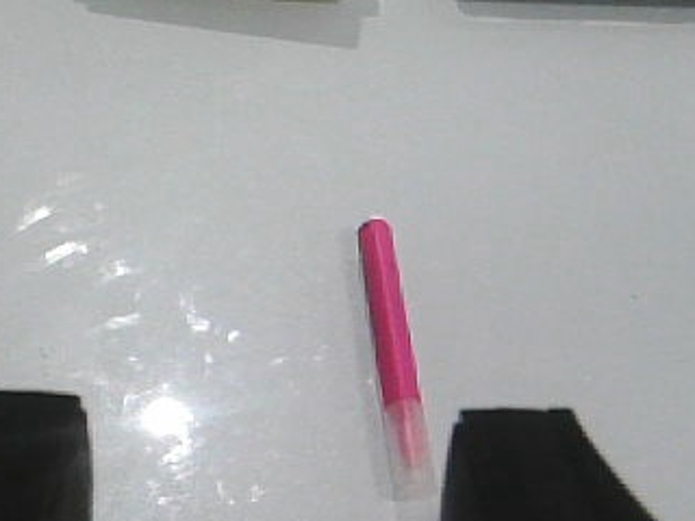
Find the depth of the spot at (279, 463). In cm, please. around 41.2 cm
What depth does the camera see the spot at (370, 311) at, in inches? around 18.0 in
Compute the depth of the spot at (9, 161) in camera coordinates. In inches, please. around 19.5 in
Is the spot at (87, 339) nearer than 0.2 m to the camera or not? no
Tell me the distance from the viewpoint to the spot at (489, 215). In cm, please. around 50.1 cm
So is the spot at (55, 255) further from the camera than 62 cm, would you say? no
